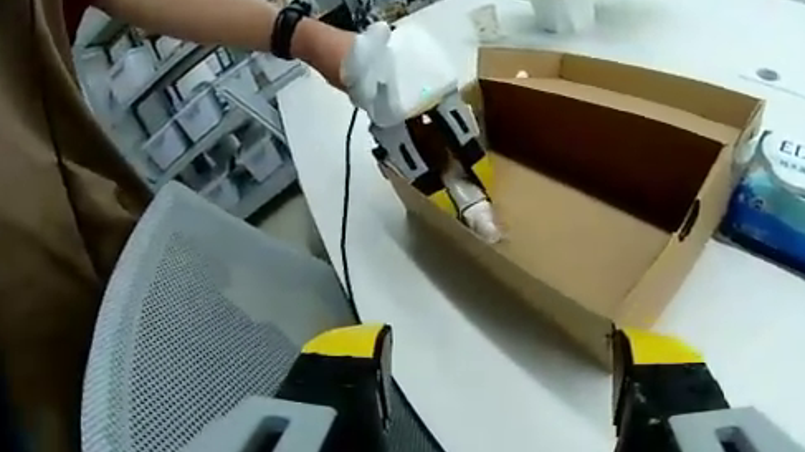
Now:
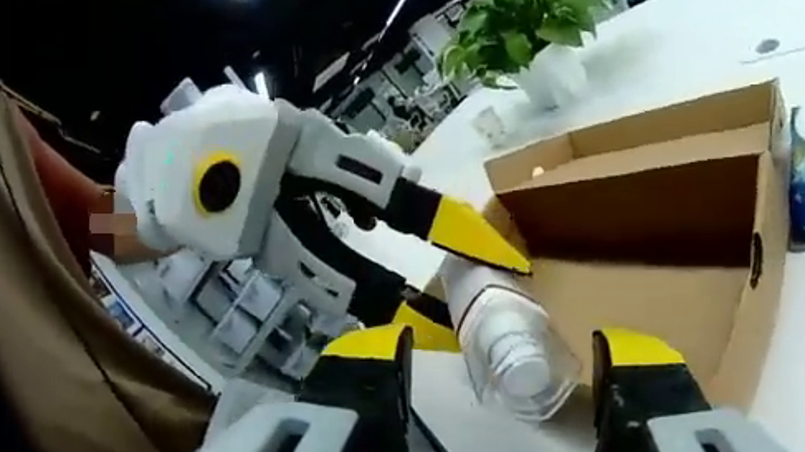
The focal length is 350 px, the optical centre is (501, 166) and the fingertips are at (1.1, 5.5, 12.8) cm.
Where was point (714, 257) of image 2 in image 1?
[646, 212]
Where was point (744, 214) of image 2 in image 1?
[689, 187]
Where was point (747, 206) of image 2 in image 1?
[695, 181]
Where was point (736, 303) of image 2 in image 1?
[656, 256]
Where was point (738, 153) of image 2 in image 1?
[706, 134]
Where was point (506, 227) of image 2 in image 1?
[478, 111]
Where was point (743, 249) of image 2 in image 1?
[678, 211]
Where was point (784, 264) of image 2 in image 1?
[705, 245]
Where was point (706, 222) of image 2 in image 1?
[653, 178]
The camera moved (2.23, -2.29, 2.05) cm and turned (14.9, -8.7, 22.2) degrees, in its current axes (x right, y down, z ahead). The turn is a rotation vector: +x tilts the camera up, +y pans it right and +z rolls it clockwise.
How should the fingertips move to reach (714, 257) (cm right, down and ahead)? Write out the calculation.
In image 1: (646, 212)
Lens distortion: too large to triangulate
Estimated depth ≈ 23.2 cm
Right of the camera ≈ 16.8 cm
Down from the camera ≈ 7.1 cm
Offset = (right, down, depth) − fingertips = (16.8, 7.1, 23.2) − (1.1, 5.5, 12.8) = (15.7, 1.6, 10.4) cm
If I closed now, would that point be between the fingertips? no
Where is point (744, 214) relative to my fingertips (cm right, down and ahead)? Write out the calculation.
In image 1: (689, 187)
Lens distortion: too large to triangulate
Estimated depth ≈ 19.7 cm
Right of the camera ≈ 16.7 cm
Down from the camera ≈ 3.3 cm
Offset = (right, down, depth) − fingertips = (16.7, 3.3, 19.7) − (1.1, 5.5, 12.8) = (15.6, -2.2, 6.9) cm
If I closed now, would that point be between the fingertips? no
